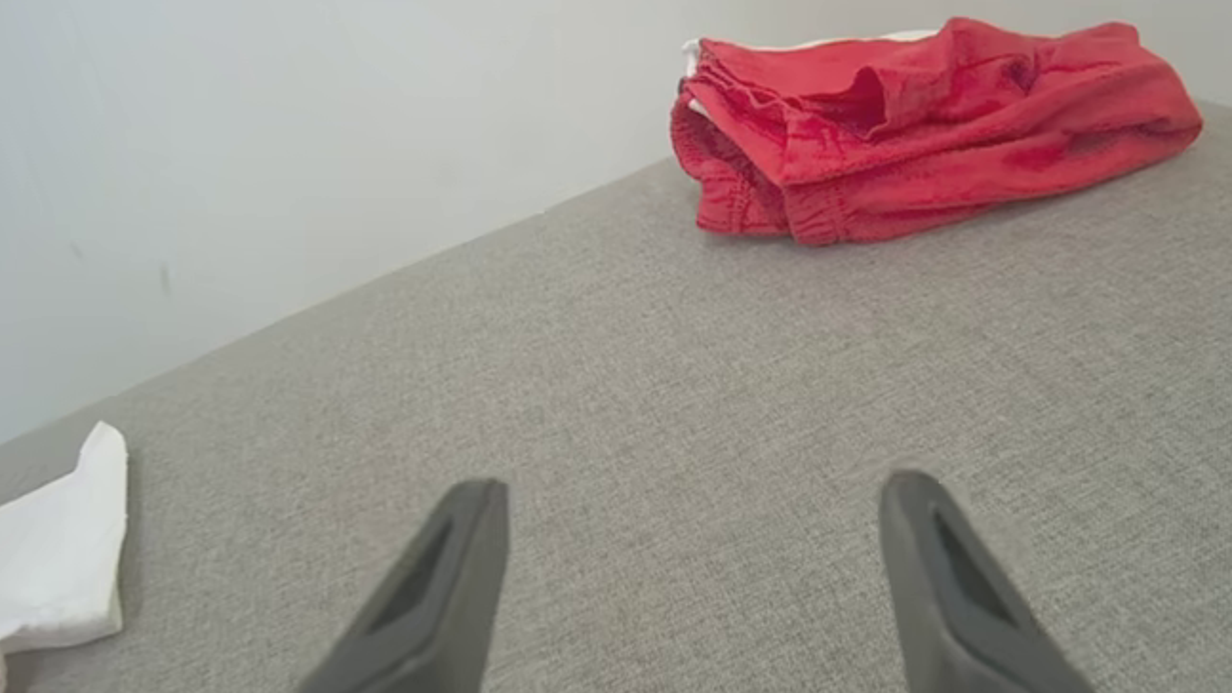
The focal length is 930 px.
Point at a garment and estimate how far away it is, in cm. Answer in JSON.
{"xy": [848, 138], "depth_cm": 30.0}
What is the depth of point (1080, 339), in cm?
25.1
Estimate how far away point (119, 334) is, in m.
0.59
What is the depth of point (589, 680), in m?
0.20
